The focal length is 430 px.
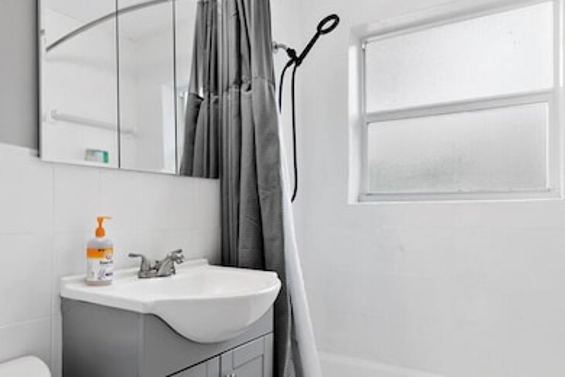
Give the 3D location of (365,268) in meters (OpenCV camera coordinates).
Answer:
(0.41, 0.42, 2.26)

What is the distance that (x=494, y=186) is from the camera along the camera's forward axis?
217 centimetres

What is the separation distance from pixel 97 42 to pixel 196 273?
2.68ft

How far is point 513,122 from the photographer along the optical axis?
216 centimetres

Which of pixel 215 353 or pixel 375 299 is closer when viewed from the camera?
pixel 215 353

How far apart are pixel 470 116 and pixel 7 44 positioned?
200 cm

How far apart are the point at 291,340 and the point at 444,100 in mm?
1443

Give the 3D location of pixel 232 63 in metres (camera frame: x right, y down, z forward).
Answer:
(-0.21, -0.49, 1.73)

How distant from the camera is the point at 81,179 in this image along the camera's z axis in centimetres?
122

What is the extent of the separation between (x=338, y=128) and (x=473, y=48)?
71 centimetres

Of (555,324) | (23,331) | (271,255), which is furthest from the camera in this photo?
(555,324)

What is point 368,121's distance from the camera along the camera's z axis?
8.12ft

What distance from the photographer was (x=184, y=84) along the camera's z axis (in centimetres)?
170

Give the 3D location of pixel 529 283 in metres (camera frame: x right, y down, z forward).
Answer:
(1.02, 0.41, 1.94)

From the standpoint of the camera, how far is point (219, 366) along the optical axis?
3.91 ft

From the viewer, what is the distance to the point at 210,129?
1.76 meters

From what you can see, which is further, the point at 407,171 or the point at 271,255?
the point at 407,171

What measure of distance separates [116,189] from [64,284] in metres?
0.36

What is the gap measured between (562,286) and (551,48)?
102 centimetres

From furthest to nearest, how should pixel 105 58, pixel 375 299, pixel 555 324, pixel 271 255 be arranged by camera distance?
pixel 375 299
pixel 555 324
pixel 271 255
pixel 105 58

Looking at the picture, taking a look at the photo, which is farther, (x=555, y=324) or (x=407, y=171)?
(x=407, y=171)

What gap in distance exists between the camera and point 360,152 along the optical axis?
2454 millimetres

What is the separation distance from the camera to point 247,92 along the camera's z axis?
5.56 ft
